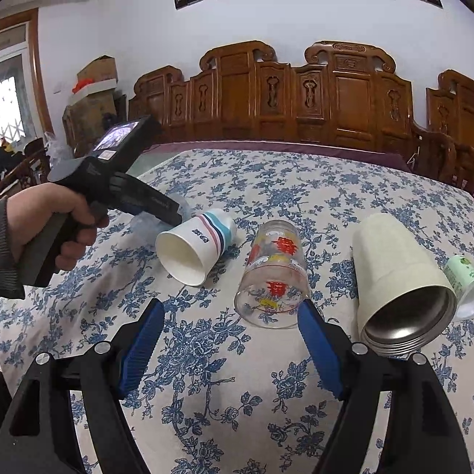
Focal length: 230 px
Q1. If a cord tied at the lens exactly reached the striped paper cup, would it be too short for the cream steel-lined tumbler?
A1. No.

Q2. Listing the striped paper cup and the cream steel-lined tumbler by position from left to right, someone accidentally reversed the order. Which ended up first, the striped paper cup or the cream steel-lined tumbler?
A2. The cream steel-lined tumbler.

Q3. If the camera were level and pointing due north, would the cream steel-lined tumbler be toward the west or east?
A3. East.

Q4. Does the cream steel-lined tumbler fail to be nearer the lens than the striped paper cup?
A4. No.

